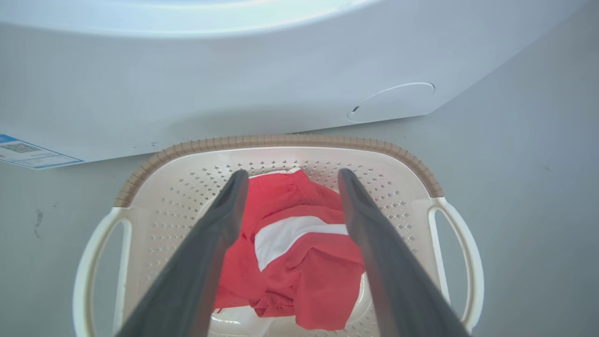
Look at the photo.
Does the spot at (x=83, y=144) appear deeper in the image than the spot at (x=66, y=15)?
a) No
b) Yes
b) Yes
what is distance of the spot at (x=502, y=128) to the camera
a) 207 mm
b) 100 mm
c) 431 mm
c) 431 mm
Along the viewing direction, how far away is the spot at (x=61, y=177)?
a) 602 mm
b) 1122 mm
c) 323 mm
c) 323 mm
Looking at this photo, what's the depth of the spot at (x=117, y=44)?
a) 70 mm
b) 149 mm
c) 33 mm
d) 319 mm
b) 149 mm
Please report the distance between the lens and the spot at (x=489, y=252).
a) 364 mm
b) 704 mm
a) 364 mm
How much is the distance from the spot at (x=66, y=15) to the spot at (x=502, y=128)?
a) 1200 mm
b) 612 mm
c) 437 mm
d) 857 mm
b) 612 mm
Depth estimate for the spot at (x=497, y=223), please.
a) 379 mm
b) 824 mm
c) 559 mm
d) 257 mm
a) 379 mm
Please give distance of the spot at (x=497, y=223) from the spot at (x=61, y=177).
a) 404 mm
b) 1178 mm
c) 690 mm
c) 690 mm
